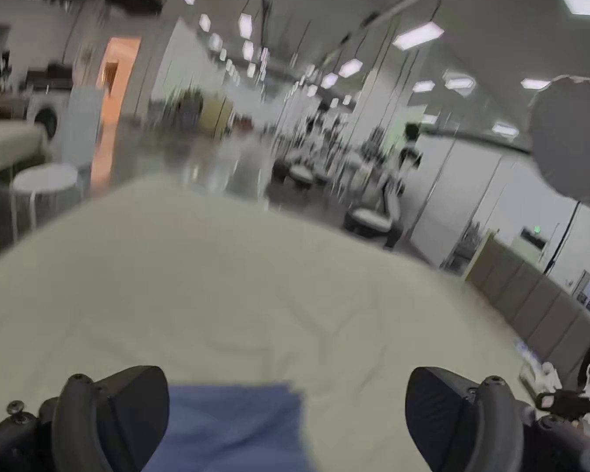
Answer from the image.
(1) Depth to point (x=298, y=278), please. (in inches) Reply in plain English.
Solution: From where the picture was taken, point (x=298, y=278) is about 26.9 inches away.
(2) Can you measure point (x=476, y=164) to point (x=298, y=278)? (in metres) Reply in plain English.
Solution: Measured point to point, point (x=476, y=164) and point (x=298, y=278) are 3.364 metres apart.
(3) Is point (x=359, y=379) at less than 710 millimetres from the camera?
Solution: Yes.
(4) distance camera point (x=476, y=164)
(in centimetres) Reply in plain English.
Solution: Point (x=476, y=164) has a depth from the camera of 271.0 centimetres.
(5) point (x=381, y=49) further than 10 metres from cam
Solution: No.
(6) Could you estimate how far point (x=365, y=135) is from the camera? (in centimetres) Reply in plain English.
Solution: Measured from the camera, point (x=365, y=135) is 592.9 centimetres away.
